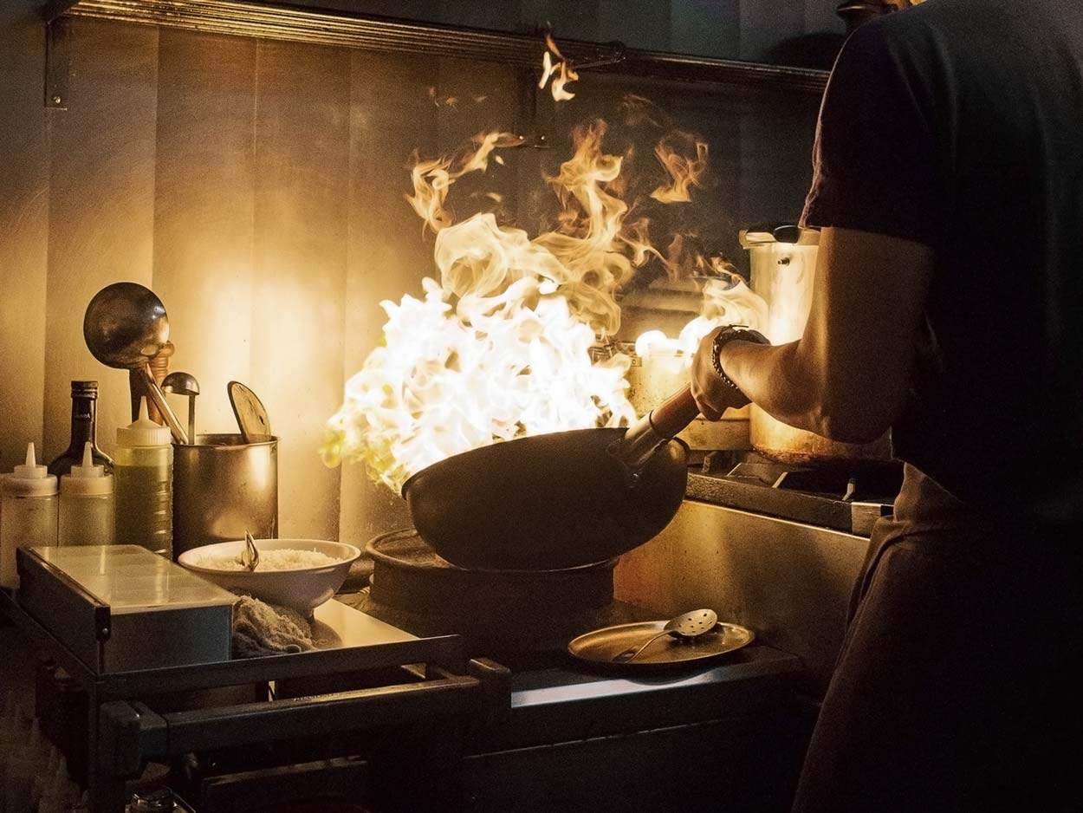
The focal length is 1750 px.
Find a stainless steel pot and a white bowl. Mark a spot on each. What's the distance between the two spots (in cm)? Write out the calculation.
Stainless steel pot: at (785, 325), depth: about 244.8 cm
White bowl: at (278, 582), depth: about 207.6 cm
Difference in the image plane: about 72.8 cm
Depth difference = 244.8 - 207.6 = 37.2 cm
Distance = sqrt(difference in the image plane^2 + depth difference^2) = sqrt(72.8^2 + 37.2^2) = 81.8 cm
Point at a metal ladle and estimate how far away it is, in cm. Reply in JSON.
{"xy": [131, 337], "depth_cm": 235.2}
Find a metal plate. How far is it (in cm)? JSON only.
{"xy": [661, 648], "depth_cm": 220.5}
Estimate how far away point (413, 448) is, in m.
2.472
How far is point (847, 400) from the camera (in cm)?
171.8
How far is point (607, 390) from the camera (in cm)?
260.5
